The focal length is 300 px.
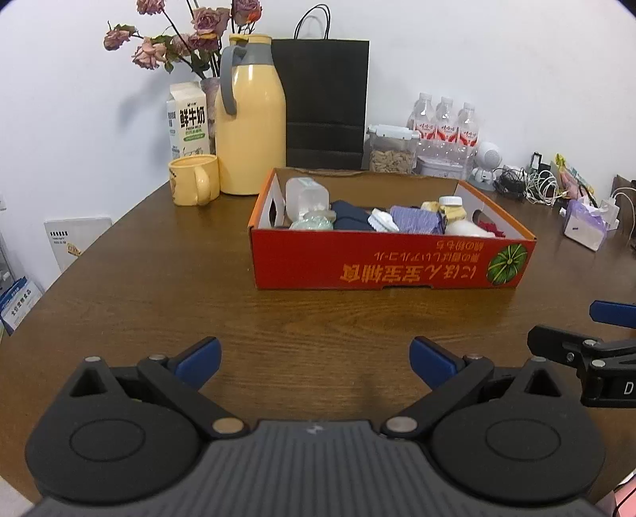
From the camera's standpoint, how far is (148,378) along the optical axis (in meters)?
0.075

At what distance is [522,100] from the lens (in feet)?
1.994

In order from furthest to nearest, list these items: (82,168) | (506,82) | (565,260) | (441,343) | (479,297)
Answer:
(82,168), (506,82), (565,260), (479,297), (441,343)

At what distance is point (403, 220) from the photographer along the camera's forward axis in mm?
355

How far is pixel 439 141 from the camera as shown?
661mm

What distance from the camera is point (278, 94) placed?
1.579 feet

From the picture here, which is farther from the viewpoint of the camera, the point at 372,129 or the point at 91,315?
the point at 372,129

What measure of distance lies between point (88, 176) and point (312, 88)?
0.793m

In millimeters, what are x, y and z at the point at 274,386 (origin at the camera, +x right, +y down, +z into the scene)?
(-31, 91, 209)

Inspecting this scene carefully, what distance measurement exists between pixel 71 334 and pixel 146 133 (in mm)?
697

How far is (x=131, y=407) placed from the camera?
0.185ft

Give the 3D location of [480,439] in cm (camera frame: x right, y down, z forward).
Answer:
(3.5, 3.7, 4.8)

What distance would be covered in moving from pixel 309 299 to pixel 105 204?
91.6cm

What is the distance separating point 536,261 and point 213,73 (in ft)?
2.393

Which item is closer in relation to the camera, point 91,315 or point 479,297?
point 91,315

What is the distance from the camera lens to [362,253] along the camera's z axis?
10.98 inches

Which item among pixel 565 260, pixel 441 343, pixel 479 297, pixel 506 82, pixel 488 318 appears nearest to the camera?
pixel 441 343

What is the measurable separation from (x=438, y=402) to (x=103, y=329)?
11.89 inches

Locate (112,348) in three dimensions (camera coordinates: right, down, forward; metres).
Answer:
(-0.189, 0.076, 0.221)

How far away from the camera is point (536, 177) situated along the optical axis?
2.178 ft

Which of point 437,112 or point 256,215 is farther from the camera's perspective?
point 437,112

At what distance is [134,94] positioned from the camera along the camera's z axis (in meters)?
0.631

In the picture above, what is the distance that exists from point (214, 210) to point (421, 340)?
0.433 m
